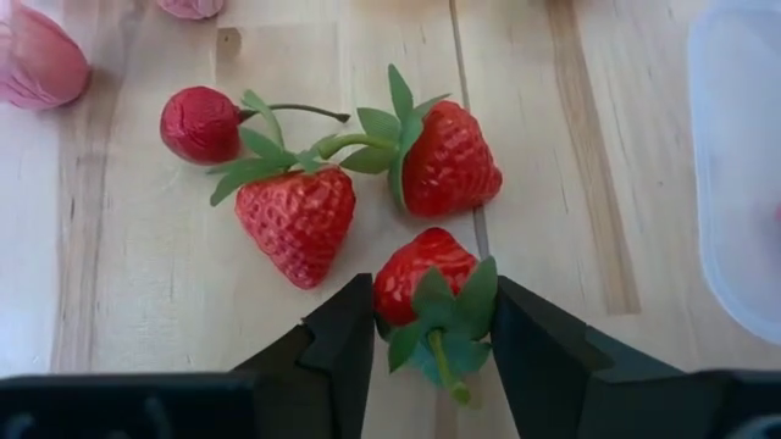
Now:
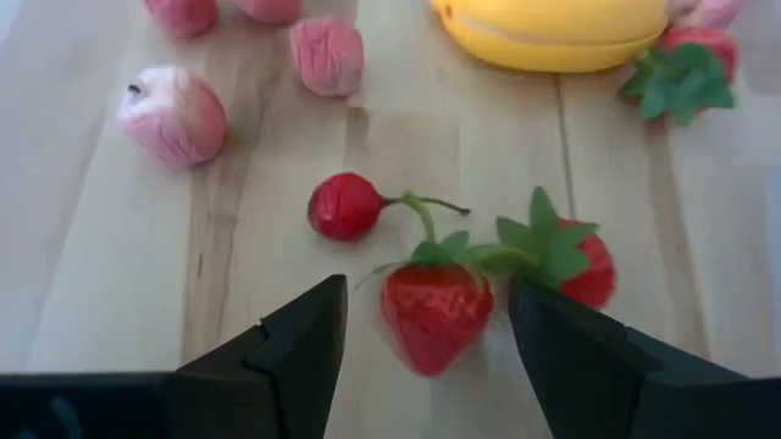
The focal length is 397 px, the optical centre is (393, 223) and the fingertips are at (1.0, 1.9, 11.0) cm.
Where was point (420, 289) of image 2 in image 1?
[265, 190]
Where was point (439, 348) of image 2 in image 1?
[299, 252]
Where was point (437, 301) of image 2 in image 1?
[277, 199]
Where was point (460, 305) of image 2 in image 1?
[300, 198]
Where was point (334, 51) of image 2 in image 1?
out of view
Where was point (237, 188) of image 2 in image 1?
[106, 127]
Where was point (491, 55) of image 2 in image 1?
out of view
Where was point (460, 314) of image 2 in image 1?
[300, 207]
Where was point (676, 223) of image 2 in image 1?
[586, 104]
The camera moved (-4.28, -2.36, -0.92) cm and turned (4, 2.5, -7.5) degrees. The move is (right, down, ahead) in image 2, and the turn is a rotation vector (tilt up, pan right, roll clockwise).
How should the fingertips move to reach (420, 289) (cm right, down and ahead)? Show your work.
Same point in image 1: (265, 190)
Lens distortion: small
Corrected for the turn = (265, 190) rotated by (-4, -2.5, 7.5) degrees = (250, 200)
Disparity in x = 250 - 420 = -170 px
Pixels from centre = 250 - 393 = -143 px
Depth = (focal length * move right - pixels from centre * move ahead) / disparity = (397 * (-4.28) - (-143) * (-0.92)) / (-170) = (-1699.16 - 131.56) / (-170) = -1830.72 / (-170) = 10.8 cm
Right of the camera = (x - centre x) * depth / focal length = (420 - 393) * 10.8 / 397 = 0.7 cm
Down from the camera = (y - centre y) * depth / focal length = (289 - 223) * 10.8 / 397 = 1.8 cm
Offset = (right, down, depth) - fingertips = (0.7, 1.8, 10.8) - (1.0, 1.9, 11.0) = (-0.3, -0.1, -0.2) cm
Would the fingertips close on that exact spot? yes
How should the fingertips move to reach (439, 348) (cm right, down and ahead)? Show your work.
Same point in image 1: (299, 252)
Lens distortion: small
Corrected for the turn = (299, 252) rotated by (-4, -2.5, 7.5) degrees = (275, 267)
Disparity in x = 275 - 439 = -164 px
Pixels from centre = 275 - 393 = -118 px
Depth = (focal length * move right - pixels from centre * move ahead) / disparity = (397 * (-4.28) - (-118) * (-0.92)) / (-164) = (-1699.16 - 108.56) / (-164) = -1807.72 / (-164) = 11.0 cm
Right of the camera = (x - centre x) * depth / focal length = (439 - 393) * 11.0 / 397 = 1.3 cm
Down from the camera = (y - centre y) * depth / focal length = (348 - 223) * 11.0 / 397 = 3.5 cm
Offset = (right, down, depth) - fingertips = (1.3, 3.5, 11.0) - (1.0, 1.9, 11.0) = (0.3, 1.6, 0.0) cm
Would the fingertips close on that exact spot? maybe
